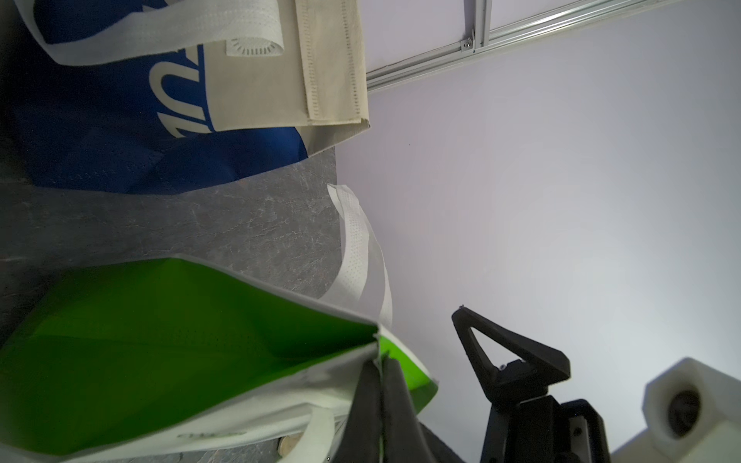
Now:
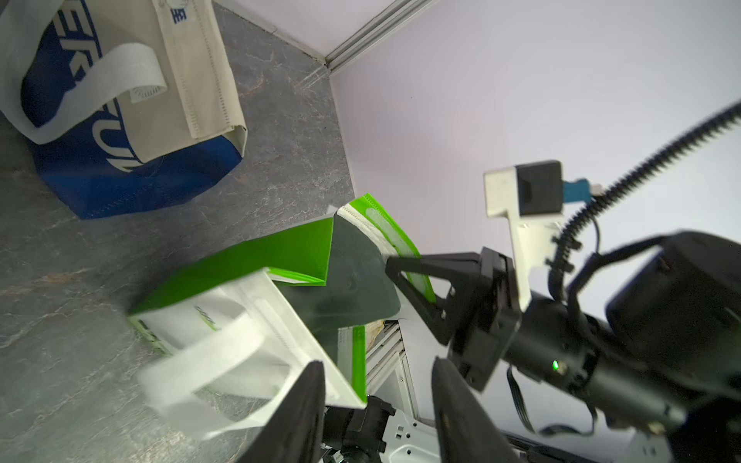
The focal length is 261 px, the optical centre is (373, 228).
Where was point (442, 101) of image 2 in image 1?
[440, 155]
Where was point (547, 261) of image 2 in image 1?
moved
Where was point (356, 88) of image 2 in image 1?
hidden
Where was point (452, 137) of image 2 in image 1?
[445, 190]
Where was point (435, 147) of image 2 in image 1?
[427, 195]
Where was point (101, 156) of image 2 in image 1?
[149, 107]
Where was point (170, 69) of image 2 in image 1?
[294, 34]
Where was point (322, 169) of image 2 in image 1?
[316, 192]
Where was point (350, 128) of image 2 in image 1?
[343, 158]
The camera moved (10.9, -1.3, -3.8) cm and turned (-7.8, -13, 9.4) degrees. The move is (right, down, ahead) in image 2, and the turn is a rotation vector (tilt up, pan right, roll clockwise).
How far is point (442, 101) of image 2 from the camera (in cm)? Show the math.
Same point in image 1: (440, 155)
Lens distortion: small, but non-square pixels can throw off triangulation
Depth ≈ 61.7 cm
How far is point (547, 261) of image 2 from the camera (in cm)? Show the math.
Same point in image 1: it moved, so can't triangulate
Depth ≈ 17.1 cm
